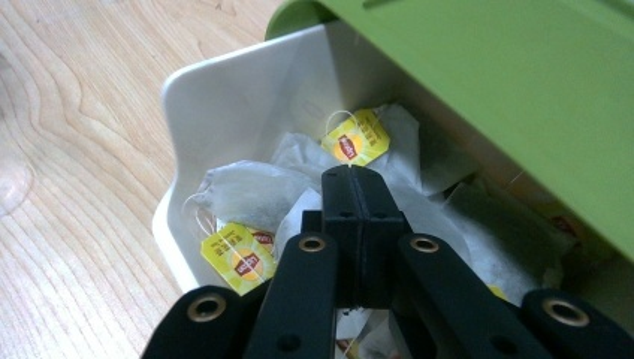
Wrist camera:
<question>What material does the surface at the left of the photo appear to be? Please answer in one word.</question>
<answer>Wood</answer>
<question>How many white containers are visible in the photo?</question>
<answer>One white container</answer>
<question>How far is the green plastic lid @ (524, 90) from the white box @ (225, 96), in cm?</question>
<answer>That's roughly 9.6 centimeters.</answer>
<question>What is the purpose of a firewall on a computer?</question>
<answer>A firewall monitors network traffic and blocks connections that are not permitted by its rules.</answer>
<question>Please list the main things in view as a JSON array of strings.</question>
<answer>["white container", "green lid", "tea bags", "yellow tags", "black gripper", "wood-grain surface"]</answer>
